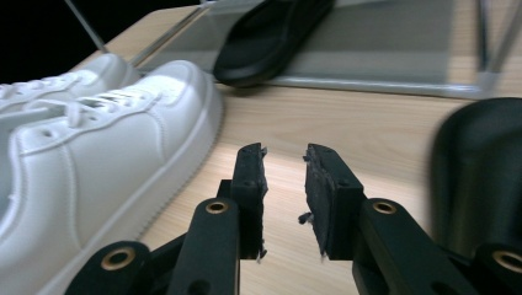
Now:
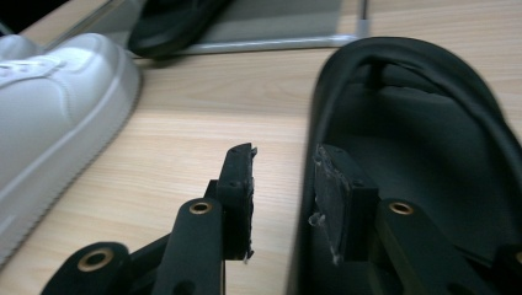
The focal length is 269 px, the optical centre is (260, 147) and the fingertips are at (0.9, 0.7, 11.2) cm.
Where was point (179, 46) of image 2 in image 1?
[265, 77]
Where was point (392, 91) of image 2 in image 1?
out of view
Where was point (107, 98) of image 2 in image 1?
[195, 133]
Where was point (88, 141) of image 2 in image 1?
[175, 177]
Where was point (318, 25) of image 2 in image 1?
[424, 68]
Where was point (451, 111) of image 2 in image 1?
out of view
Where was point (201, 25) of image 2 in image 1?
[288, 55]
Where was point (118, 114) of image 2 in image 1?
[203, 148]
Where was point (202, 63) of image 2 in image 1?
[288, 97]
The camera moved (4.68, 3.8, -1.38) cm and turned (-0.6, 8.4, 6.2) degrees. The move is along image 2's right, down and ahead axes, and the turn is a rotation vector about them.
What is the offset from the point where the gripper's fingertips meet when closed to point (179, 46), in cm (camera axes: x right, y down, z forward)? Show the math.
Match in image 1: (265, 77)
Lens distortion: small
Corrected for the turn = (265, 77) rotated by (0.6, -8.4, -6.2) degrees = (218, 75)
Shift in x = 218 - 179 = 39 px
Pixels from centre = 218 - 260 = -42 px
Depth = (focal length · move right - pixels from centre · move ahead) / shift = (269 · 4.68 - (-42) · (-1.38)) / 39 = (1258.92 - 57.96) / 39 = 1200.96 / 39 = 30.8 cm
Right of the camera ≈ -9.4 cm
Down from the camera ≈ -11.7 cm
Offset = (right, down, depth) - fingertips = (-9.4, -11.7, 30.8) - (0.9, 0.7, 11.2) = (-10.3, -12.4, 19.6) cm
Would closing now pinch that exact spot? no
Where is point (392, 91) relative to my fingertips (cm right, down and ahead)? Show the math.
Match in image 1: out of view, so can't triangulate
Depth by eye ≈ 19.7 cm
Right of the camera = (x - centre x) · depth / focal length = (392 - 260) · 19.7 / 269 = 9.7 cm
Down from the camera = (y - centre y) · depth / focal length = (91 - 147) · 19.7 / 269 = -4.1 cm
Offset = (right, down, depth) - fingertips = (9.7, -4.1, 19.7) - (0.9, 0.7, 11.2) = (8.8, -4.8, 8.5) cm
Would closing now pinch that exact spot? no
